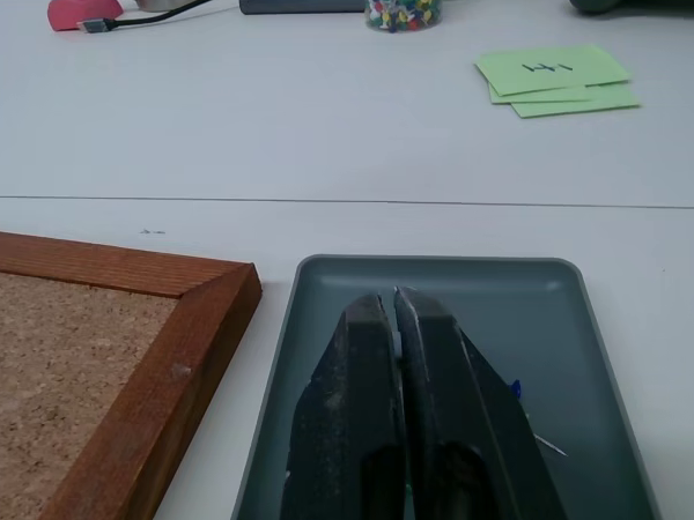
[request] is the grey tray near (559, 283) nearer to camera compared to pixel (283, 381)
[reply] no
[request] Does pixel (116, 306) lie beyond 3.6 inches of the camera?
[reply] yes
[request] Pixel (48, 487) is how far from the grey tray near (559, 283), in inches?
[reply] 6.2 inches
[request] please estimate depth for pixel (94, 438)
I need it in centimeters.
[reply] 11.6 centimeters
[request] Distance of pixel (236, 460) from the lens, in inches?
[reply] 4.9 inches
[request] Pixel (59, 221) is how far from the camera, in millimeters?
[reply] 210 millimeters
